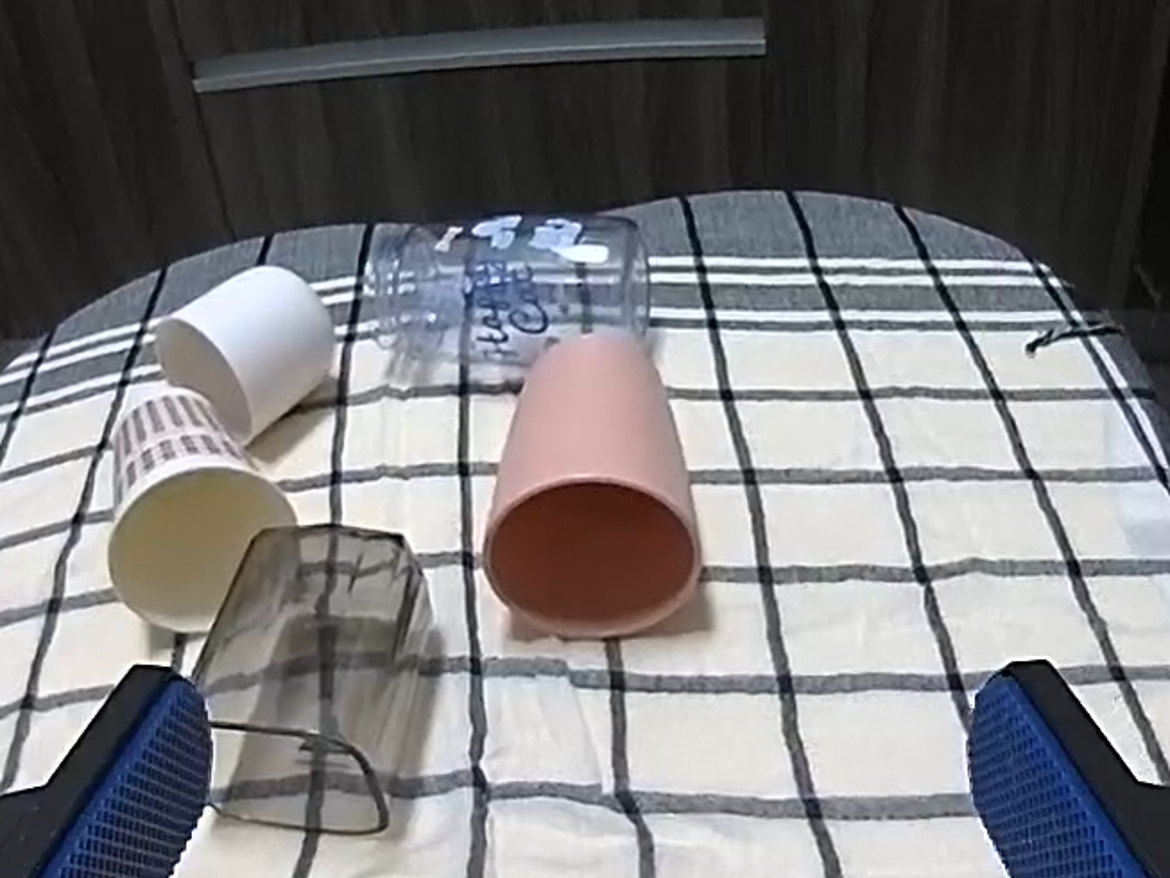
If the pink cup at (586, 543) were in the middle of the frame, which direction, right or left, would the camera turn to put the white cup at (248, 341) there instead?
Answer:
Left
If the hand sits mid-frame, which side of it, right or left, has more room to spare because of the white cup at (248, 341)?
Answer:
Right
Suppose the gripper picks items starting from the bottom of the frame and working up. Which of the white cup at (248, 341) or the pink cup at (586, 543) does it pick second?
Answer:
The white cup
